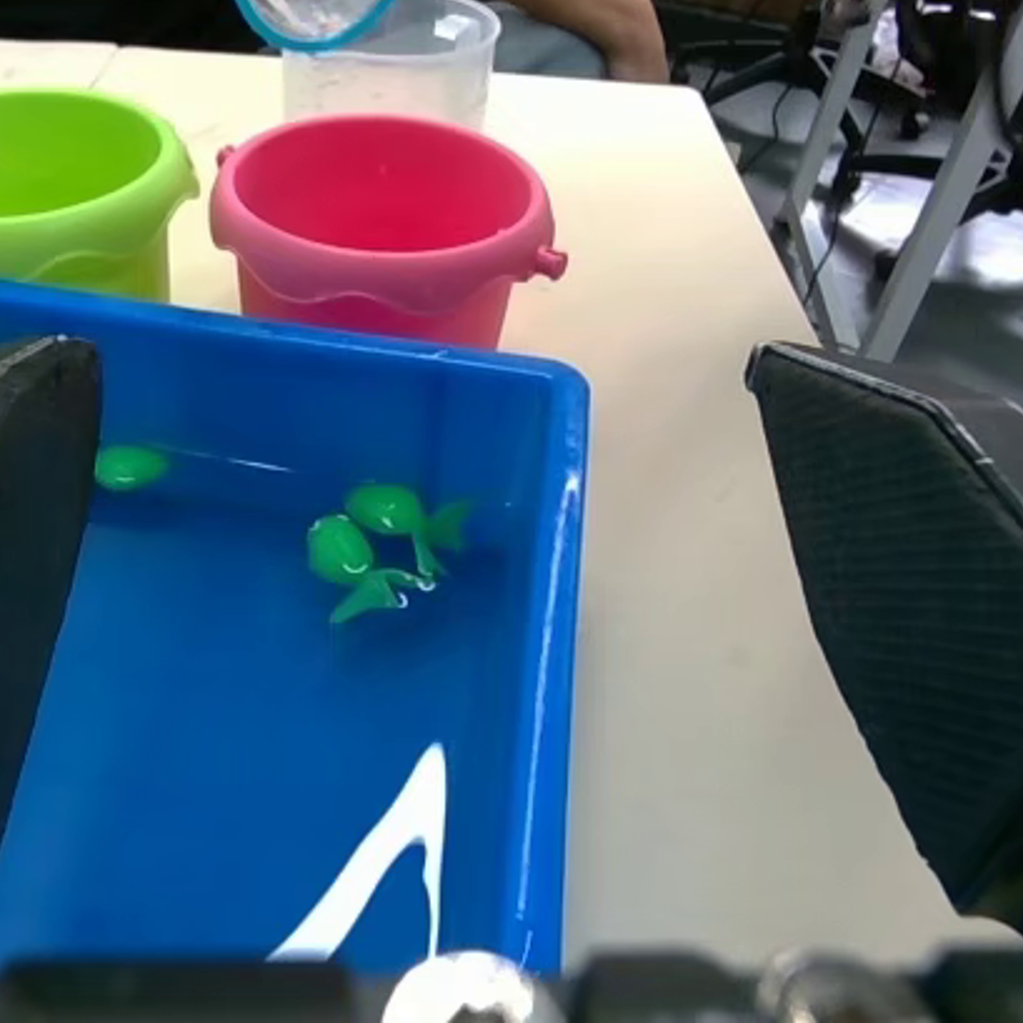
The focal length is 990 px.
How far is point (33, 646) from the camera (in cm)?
7.6
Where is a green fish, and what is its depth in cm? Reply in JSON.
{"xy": [383, 508], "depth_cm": 27.9}
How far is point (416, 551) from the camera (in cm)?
28.0
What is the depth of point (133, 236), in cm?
31.1
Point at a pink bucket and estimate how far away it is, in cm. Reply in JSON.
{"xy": [378, 223], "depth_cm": 35.3}
